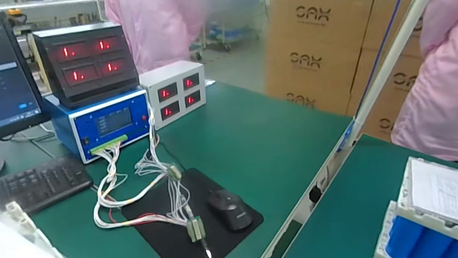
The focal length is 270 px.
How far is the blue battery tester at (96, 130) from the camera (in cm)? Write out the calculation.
Endpoints: (51, 124), (148, 124)
Real size ≈ 26.6 cm
Apparent size = 148 − 51 = 97 px
Distance from the camera = focal length × real size / apparent size = 270 × 26.6 / 97 = 74.0 cm
